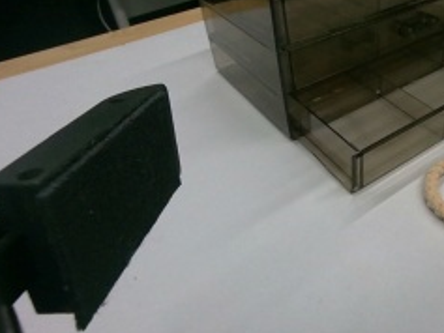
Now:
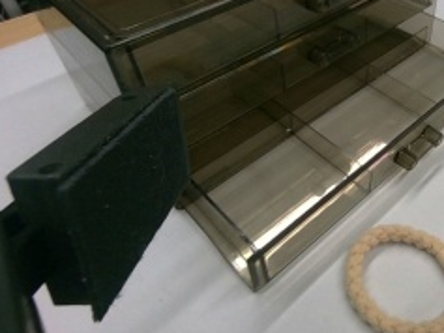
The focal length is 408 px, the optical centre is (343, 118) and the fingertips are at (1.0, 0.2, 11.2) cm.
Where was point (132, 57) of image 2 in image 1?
[284, 6]
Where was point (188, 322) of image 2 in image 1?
[301, 207]
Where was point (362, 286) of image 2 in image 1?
[438, 193]
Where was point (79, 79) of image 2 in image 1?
[225, 39]
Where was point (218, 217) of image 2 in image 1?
[324, 143]
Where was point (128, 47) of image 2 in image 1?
out of view
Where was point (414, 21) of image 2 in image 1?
out of view
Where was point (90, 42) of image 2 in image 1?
out of view
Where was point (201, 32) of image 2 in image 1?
out of view
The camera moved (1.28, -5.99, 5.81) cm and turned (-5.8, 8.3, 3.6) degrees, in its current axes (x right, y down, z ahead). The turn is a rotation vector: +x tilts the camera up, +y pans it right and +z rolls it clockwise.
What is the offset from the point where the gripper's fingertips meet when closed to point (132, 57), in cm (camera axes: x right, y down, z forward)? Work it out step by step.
Same point in image 1: (284, 6)
Lens distortion: small
With the camera's turn undone = (284, 6) rotated by (5.8, -8.3, -3.6) degrees = (210, -38)
Shift in y = -38 - 57 = -95 px
Pixels from centre = -38 - 118 = -156 px
Depth = (focal length · move down - pixels from centre · move ahead) / shift = (408 · (-5.99) - (-156) · 5.81) / (-95) = (-2443.92 - (-906.36)) / (-95) = -1537.56 / (-95) = 16.2 cm
Right of the camera = (x - centre x) · depth / focal length = (132 - 343) · 16.2 / 408 = -8.4 cm
Down from the camera = (y - centre y) · depth / focal length = (57 - 118) · 16.2 / 408 = -2.4 cm
Offset = (right, down, depth) - fingertips = (-8.4, -2.4, 16.2) - (1.0, 0.2, 11.2) = (-9.4, -2.6, 5.0) cm
Between the fingers? no
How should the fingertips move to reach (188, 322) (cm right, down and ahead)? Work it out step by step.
Same point in image 1: (301, 207)
Lens distortion: small
With the camera's turn undone = (301, 207) rotated by (5.8, -8.3, -3.6) degrees = (246, 170)
Shift in y = 170 - 322 = -152 px
Pixels from centre = 170 - 118 = 52 px
Depth = (focal length · move down - pixels from centre · move ahead) / shift = (408 · (-5.99) - 52 · 5.81) / (-152) = (-2443.92 - 302.12) / (-152) = -2746.04 / (-152) = 18.1 cm
Right of the camera = (x - centre x) · depth / focal length = (188 - 343) · 18.1 / 408 = -6.9 cm
Down from the camera = (y - centre y) · depth / focal length = (322 - 118) · 18.1 / 408 = 9.1 cm
Offset = (right, down, depth) - fingertips = (-6.9, 9.1, 18.1) - (1.0, 0.2, 11.2) = (-7.9, 8.9, 6.9) cm
Between the fingers? no
